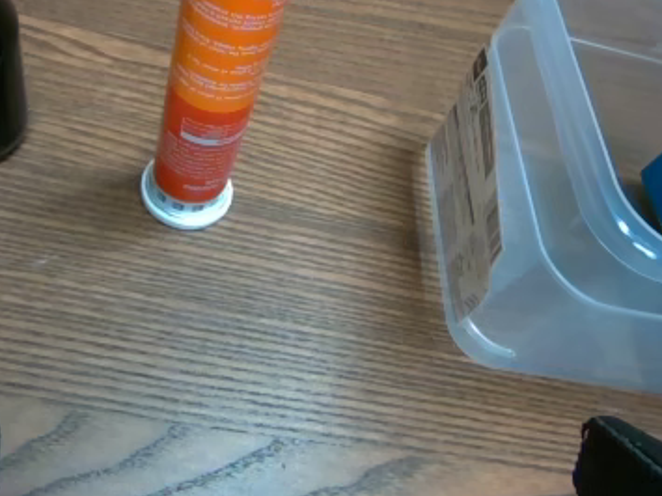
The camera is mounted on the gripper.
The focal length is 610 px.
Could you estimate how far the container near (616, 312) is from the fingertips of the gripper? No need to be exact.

The container near (616, 312) sits 126 millimeters from the gripper's fingertips.

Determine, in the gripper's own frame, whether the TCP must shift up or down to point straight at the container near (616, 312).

In the gripper's own frame, the vertical direction toward the container near (616, 312) is down.

